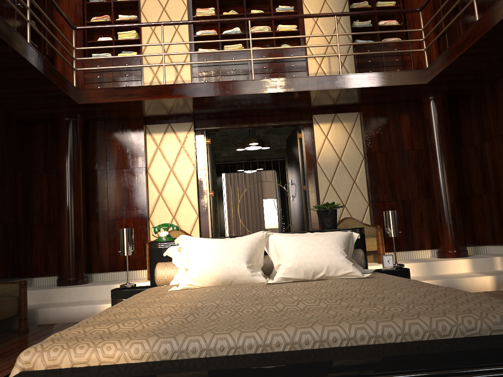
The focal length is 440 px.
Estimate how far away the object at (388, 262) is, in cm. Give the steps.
Opposite edges: (389, 254), (389, 270)
Real size ≈ 10.4 cm
Size in the image = 270 − 254 = 16 px
Depth = focal length × real size / size in the image = 440 × 10.4 / 16 = 286.0 cm
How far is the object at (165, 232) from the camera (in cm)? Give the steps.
Opposite edges: (153, 229), (179, 229)
Real size ≈ 19.1 cm
Size in the image = 179 − 153 = 26 px
Depth = focal length × real size / size in the image = 440 × 19.1 / 26 = 323.2 cm
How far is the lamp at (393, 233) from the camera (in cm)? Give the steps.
Opposite edges: (390, 210), (397, 268)
Real size ≈ 40.0 cm
Size in the image = √((397 − 390)² + (268 − 210)²) = 58 px
Depth = focal length × real size / size in the image = 440 × 40.0 / 58 = 303.4 cm
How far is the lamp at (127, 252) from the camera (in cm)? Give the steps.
Opposite edges: (126, 228), (126, 286)
Real size ≈ 38.7 cm
Size in the image = 286 − 228 = 58 px
Depth = focal length × real size / size in the image = 440 × 38.7 / 58 = 293.6 cm
